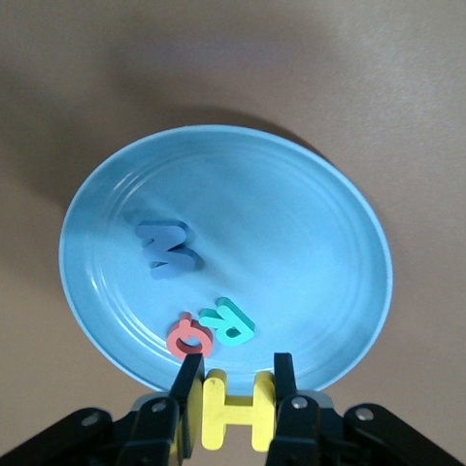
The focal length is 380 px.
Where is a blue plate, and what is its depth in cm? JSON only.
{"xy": [287, 238], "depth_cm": 22.8}
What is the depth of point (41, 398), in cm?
31.1
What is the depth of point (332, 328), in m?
0.252
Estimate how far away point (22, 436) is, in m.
0.335
